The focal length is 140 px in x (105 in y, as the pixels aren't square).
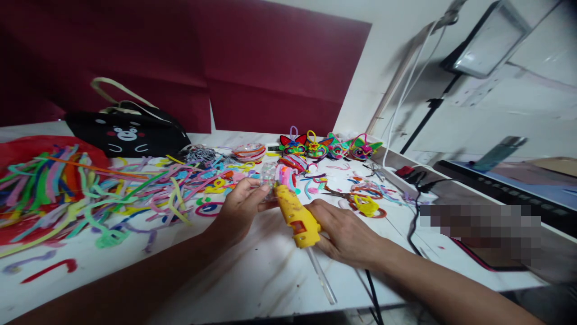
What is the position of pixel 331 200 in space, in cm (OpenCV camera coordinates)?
(9.7, 12.3, 36.3)

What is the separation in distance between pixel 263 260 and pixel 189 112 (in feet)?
2.249

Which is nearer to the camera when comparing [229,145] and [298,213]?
[298,213]

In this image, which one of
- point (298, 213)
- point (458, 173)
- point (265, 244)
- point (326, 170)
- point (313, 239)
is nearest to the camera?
point (313, 239)

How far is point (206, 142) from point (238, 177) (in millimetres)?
340

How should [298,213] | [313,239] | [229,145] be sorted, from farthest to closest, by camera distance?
1. [229,145]
2. [298,213]
3. [313,239]

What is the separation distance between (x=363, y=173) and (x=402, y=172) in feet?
0.373

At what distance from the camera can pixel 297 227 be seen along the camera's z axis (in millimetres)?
169

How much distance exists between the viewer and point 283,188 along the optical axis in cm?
21.0

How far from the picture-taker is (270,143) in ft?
1.948

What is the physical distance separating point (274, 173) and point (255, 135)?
0.415m

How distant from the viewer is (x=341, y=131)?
0.675 m

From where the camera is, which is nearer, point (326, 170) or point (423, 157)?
point (326, 170)

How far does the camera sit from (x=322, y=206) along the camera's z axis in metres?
0.199

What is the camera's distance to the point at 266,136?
0.596 metres

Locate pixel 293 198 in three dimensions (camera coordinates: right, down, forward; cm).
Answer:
(0.0, 6.3, 19.9)

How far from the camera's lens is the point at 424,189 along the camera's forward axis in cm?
38.0

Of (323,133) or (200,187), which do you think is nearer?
(200,187)

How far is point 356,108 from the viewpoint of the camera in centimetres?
61.1

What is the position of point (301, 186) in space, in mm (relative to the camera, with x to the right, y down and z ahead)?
(24, 84, 403)

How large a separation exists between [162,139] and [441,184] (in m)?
0.867

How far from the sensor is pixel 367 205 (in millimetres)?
315

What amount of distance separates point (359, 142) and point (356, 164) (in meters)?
0.124
